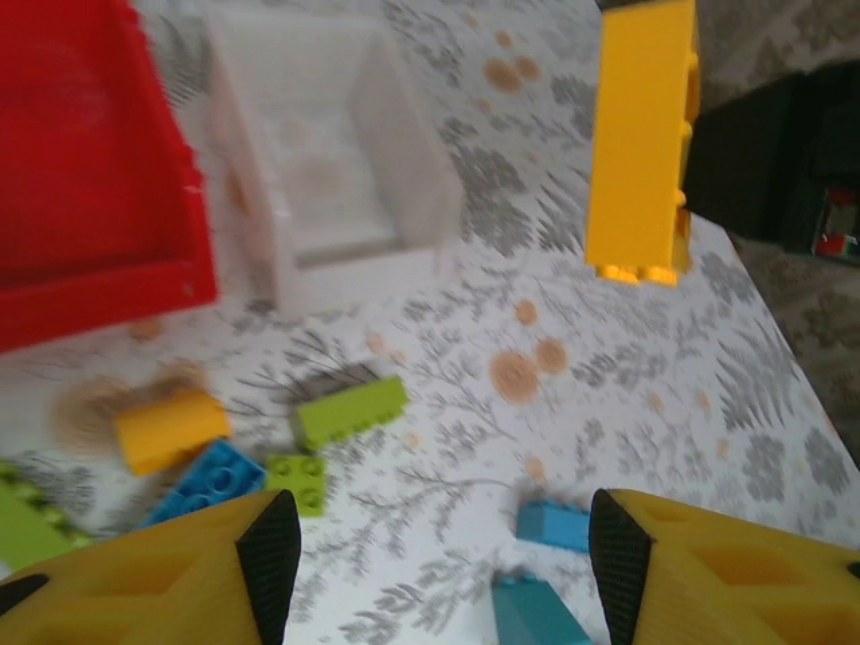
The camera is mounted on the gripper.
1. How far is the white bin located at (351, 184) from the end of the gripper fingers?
around 32.5 cm
